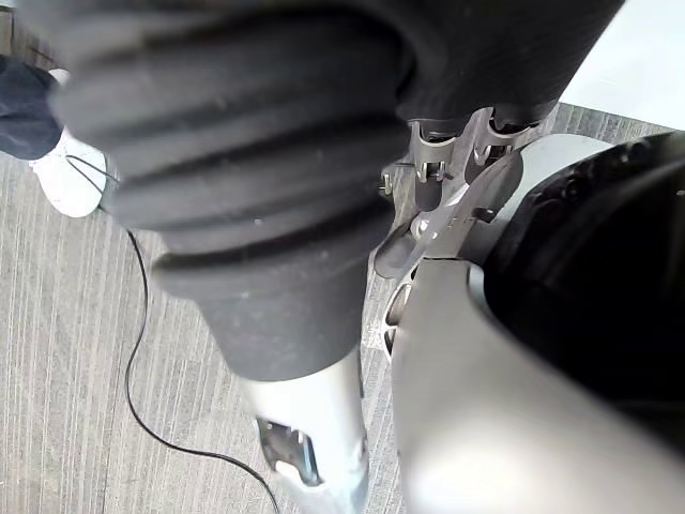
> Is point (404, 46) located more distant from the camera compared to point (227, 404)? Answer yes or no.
no
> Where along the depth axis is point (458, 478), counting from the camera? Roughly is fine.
8 cm
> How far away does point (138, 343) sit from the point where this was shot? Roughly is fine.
72 cm
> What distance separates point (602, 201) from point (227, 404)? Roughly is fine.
78 cm
